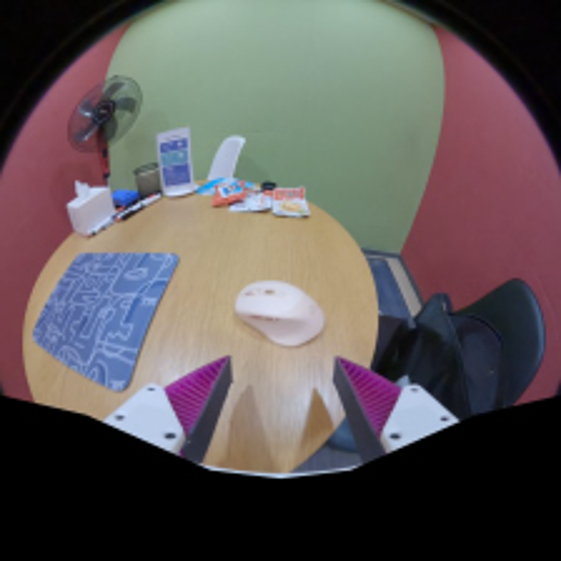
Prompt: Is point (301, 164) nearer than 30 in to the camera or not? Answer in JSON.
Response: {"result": false}

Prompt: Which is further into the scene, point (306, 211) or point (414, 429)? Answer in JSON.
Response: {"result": "point (306, 211)"}

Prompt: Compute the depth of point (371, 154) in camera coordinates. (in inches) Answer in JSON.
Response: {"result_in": 43.2}

